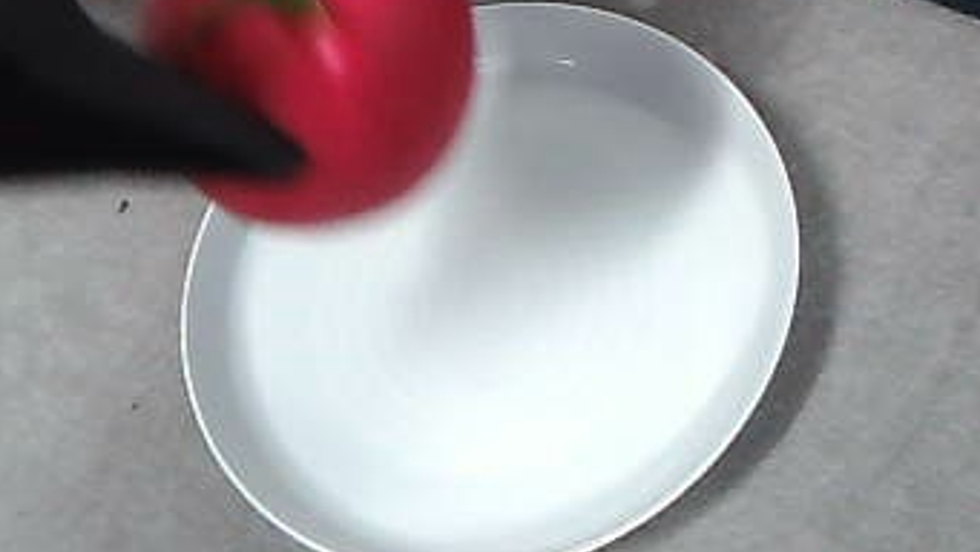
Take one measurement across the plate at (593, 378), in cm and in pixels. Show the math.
Physical span ≈ 18.3 cm
Edge pixels: (249, 498), (759, 120)
Apparent span = sqrt((759 - 249)^2 + (498 - 120)^2) = 635 px
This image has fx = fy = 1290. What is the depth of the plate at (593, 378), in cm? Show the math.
Depth = focal length * physical span / apparent span = 1290 * 18.3 / 635 = 37.2 cm
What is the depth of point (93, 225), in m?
0.46
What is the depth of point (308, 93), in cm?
25.5
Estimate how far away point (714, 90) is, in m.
0.38
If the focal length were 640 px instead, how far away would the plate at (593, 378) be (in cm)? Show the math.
Depth = focal length * physical span / apparent span = 640 * 18.3 / 635 = 18.4 cm
